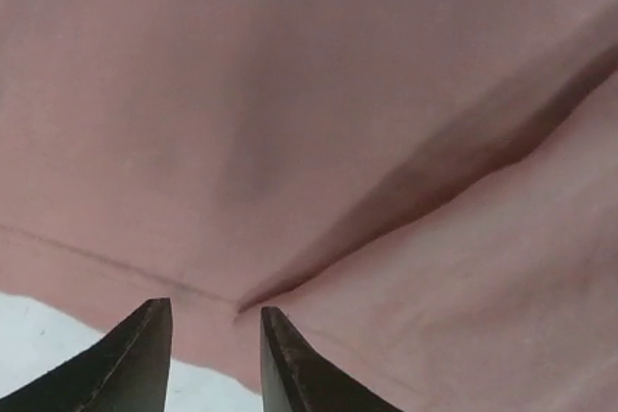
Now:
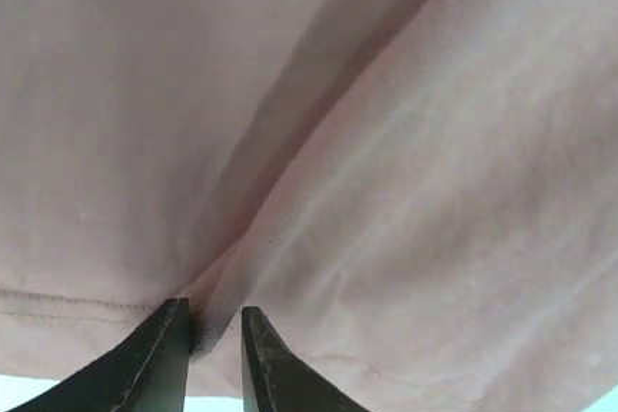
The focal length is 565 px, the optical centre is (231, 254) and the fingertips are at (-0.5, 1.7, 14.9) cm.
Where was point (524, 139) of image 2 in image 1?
[582, 238]
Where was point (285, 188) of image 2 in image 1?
[394, 240]
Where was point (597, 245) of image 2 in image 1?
out of view
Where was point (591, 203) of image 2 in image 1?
out of view
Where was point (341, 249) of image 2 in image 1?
[427, 293]
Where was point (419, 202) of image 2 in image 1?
[495, 270]
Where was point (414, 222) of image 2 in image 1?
[486, 285]
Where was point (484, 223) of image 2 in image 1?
[542, 295]
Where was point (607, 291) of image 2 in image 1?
out of view
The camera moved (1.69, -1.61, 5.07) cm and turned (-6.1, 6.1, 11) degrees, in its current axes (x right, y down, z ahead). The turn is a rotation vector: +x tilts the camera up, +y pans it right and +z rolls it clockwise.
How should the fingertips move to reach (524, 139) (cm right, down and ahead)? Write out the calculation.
Same point in image 1: (582, 238)
Lens distortion: small, but there's too little parallax to triangulate reliably
Depth by eye ≈ 13.0 cm
Right of the camera = (x - centre x) × depth / focal length = (524 - 231) × 13.0 / 565 = 6.7 cm
Down from the camera = (y - centre y) × depth / focal length = (139 - 254) × 13.0 / 565 = -2.6 cm
From the fingertips = (right, down, depth) - fingertips = (6.7, -2.6, 13.0) - (-0.5, 1.7, 14.9) = (7.2, -4.3, -1.9) cm
Would the fingertips close on that exact spot? no
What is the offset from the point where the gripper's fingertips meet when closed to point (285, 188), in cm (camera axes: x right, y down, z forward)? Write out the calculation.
Same point in image 1: (394, 240)
Lens distortion: small
Without the rotation = (394, 240) rotated by (6.1, -6.1, -11) degrees = (321, 156)
Disparity in x = 321 - 285 = 36 px
Pixels from centre = 321 - 231 = 90 px
Depth = (focal length × move right - pixels from centre × move ahead) / disparity = (565 × 1.69 - 90 × 5.07) / 36 = (954.85 - 456.3) / 36 = 498.55 / 36 = 13.8 cm
Right of the camera = (x - centre x) × depth / focal length = (285 - 231) × 13.8 / 565 = 1.3 cm
Down from the camera = (y - centre y) × depth / focal length = (188 - 254) × 13.8 / 565 = -1.6 cm
From the fingertips = (right, down, depth) - fingertips = (1.3, -1.6, 13.8) - (-0.5, 1.7, 14.9) = (1.8, -3.3, -1.1) cm
Would the fingertips close on that exact spot? no
